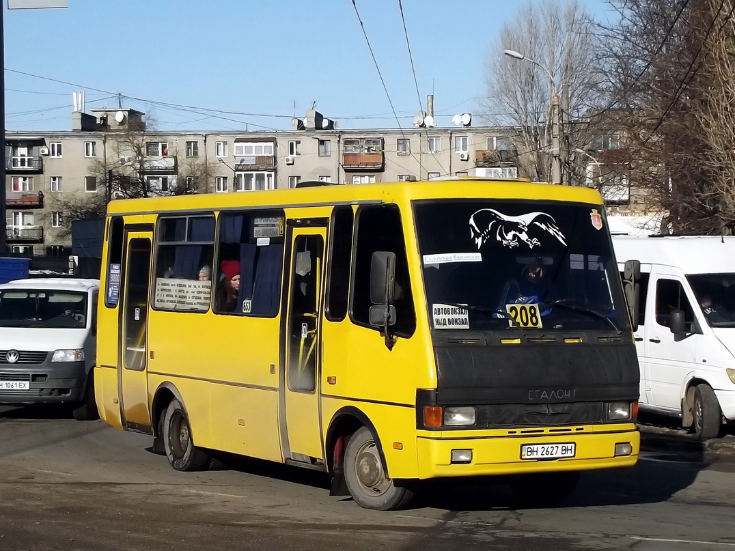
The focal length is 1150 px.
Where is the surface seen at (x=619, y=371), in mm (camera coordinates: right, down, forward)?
(1846, 704, 8376)

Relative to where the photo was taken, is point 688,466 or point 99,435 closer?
point 688,466

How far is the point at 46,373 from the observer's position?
14.8 meters

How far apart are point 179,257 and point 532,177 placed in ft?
126

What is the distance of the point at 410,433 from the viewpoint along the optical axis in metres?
7.91

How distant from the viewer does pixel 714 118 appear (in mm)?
21272

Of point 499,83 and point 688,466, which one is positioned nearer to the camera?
point 688,466

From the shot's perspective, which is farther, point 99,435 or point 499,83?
point 499,83

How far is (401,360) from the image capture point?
26.4 ft

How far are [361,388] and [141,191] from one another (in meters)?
71.1

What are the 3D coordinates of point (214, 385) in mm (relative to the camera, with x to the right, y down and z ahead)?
(-1377, 992, 10360)

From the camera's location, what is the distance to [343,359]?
8633 millimetres

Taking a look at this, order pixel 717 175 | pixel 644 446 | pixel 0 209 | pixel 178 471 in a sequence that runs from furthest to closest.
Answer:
1. pixel 0 209
2. pixel 717 175
3. pixel 644 446
4. pixel 178 471

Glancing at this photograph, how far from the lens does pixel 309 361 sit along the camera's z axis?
908 cm

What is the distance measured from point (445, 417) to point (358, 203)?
1.87m

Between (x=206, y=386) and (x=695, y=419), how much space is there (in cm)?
636

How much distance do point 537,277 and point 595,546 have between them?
6.60ft

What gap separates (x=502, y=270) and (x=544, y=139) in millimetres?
39313

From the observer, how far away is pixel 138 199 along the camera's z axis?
39.8 ft

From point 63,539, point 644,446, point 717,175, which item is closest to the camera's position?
point 63,539

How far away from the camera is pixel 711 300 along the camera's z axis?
1378cm

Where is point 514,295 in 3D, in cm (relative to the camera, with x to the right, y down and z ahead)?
(106, 15, 823)

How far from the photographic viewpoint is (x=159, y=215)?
11.6 metres
